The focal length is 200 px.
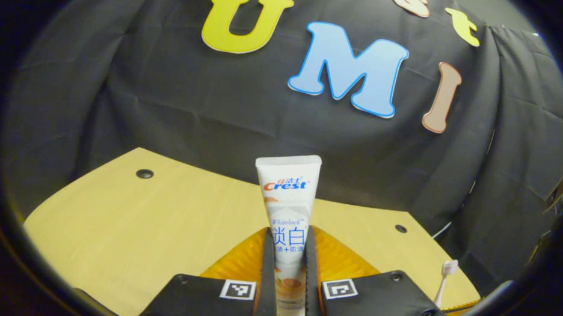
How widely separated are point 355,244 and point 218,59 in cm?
83.6

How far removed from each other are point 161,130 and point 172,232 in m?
0.553

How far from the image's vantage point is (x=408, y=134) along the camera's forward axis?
0.587 meters

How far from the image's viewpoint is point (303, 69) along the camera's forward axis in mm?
617

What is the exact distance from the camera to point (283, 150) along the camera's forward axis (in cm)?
73.4

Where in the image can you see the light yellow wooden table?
(145, 228)

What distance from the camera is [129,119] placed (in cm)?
68.2

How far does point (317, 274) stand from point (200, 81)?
0.763 m

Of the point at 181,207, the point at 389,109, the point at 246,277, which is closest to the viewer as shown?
the point at 246,277

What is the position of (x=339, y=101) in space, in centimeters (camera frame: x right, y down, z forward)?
(21.3, -23.6, 65.7)

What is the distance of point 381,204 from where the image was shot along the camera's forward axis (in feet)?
2.354

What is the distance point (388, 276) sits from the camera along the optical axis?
0.062 metres

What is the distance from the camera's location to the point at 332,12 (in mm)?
507

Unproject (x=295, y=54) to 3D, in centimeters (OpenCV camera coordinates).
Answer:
(4.6, -42.8, 60.6)

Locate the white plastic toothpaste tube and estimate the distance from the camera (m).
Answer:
(287,209), 0.111 m

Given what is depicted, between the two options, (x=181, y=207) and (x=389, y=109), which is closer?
(x=181, y=207)

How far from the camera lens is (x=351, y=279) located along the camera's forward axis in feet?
0.220

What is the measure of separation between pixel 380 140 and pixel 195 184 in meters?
0.650

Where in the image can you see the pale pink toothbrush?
[448,271]
